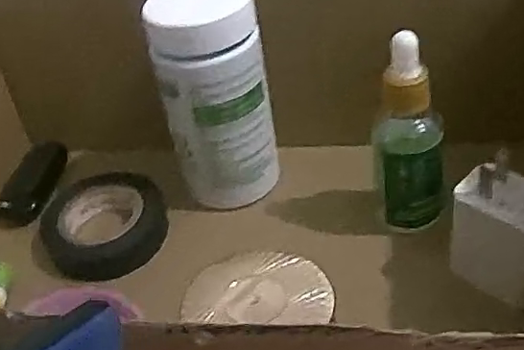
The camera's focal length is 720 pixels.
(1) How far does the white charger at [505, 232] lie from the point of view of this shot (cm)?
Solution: Approx. 28.0 cm
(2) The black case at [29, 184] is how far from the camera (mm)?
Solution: Approx. 367 mm
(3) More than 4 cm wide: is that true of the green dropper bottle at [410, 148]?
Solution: No
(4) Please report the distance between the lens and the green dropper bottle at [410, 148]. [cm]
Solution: Approx. 31.1 cm
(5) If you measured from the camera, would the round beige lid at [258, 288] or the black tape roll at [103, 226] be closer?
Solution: The round beige lid
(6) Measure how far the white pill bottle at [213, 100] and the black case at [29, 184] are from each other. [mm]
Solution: Approx. 130 mm
